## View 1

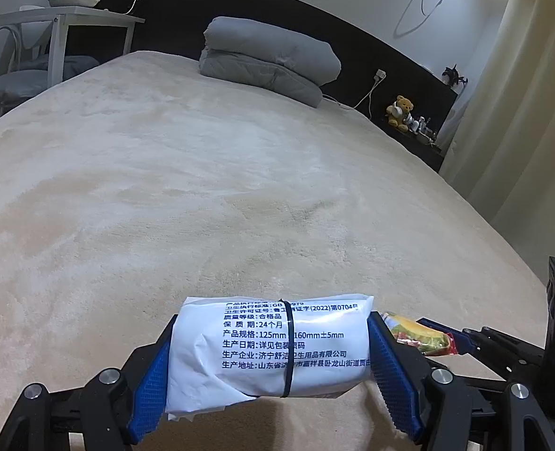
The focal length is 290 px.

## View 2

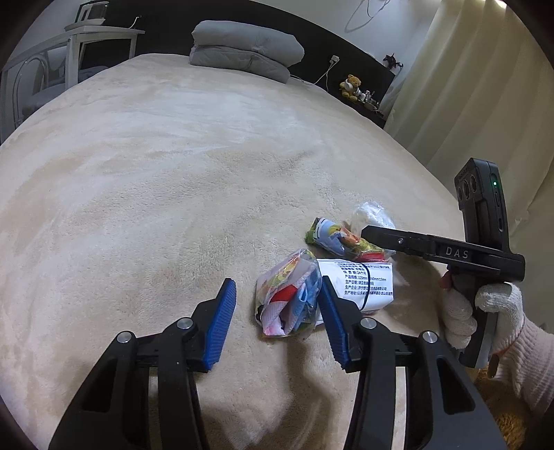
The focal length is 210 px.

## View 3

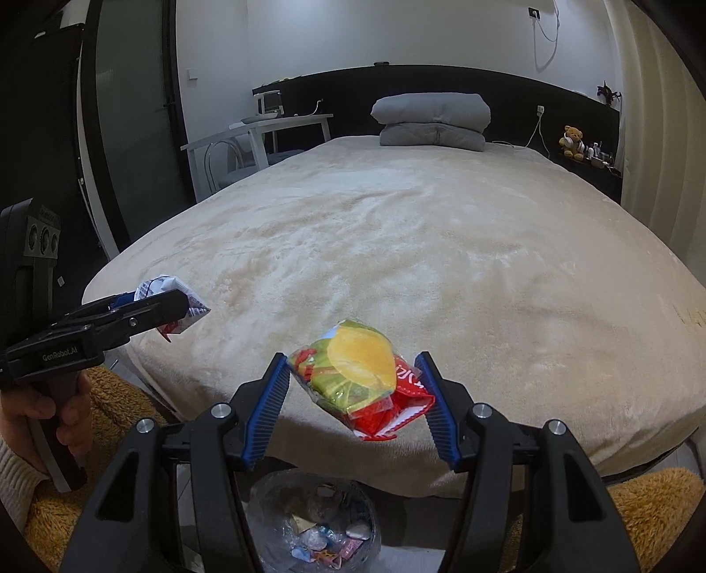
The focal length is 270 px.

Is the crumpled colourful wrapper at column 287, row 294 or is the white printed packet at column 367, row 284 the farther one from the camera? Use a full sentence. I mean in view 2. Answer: Between the crumpled colourful wrapper at column 287, row 294 and the white printed packet at column 367, row 284, the more distant from the lens is the white printed packet.
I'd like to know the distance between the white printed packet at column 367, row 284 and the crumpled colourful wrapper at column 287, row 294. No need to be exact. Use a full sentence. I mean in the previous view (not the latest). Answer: The 3D distance between the white printed packet at column 367, row 284 and the crumpled colourful wrapper at column 287, row 294 comes to 6 centimetres.
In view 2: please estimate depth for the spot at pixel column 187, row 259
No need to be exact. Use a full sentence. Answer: Measured from the camera, the spot at pixel column 187, row 259 is 13 centimetres away.
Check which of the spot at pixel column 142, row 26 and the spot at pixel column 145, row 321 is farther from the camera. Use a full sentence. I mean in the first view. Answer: Between the spot at pixel column 142, row 26 and the spot at pixel column 145, row 321, the more distant from the lens is the spot at pixel column 142, row 26.
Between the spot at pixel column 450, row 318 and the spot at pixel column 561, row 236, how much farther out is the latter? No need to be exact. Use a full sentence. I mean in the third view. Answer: The camera's distance to the spot at pixel column 561, row 236 is greater than its distance to the spot at pixel column 450, row 318 by 11 centimetres.
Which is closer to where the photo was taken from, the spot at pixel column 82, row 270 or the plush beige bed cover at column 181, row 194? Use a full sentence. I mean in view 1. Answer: Of the spot at pixel column 82, row 270 and the plush beige bed cover at column 181, row 194, nearest the camera position is the spot at pixel column 82, row 270.
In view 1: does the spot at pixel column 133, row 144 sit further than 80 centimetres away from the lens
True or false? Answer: False
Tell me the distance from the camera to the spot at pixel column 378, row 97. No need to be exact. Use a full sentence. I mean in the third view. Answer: The camera sees the spot at pixel column 378, row 97 at a depth of 160 centimetres.
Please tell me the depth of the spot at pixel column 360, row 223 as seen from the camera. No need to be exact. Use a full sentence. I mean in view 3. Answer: From where the picture was taken, the spot at pixel column 360, row 223 is about 44 centimetres away.
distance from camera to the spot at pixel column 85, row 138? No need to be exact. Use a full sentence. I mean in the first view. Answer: The spot at pixel column 85, row 138 is at a depth of 34 centimetres.
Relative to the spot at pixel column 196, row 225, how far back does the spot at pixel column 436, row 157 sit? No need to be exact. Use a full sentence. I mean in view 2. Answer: The depth of the spot at pixel column 436, row 157 minus the depth of the spot at pixel column 196, row 225 comes out to 114 centimetres.
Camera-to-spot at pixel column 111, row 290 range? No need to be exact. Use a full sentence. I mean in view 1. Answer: The spot at pixel column 111, row 290 sits 18 centimetres from the camera.
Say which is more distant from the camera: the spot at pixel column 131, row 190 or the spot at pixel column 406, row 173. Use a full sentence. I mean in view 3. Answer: Between the spot at pixel column 131, row 190 and the spot at pixel column 406, row 173, the object deeper in the scene is the spot at pixel column 131, row 190.
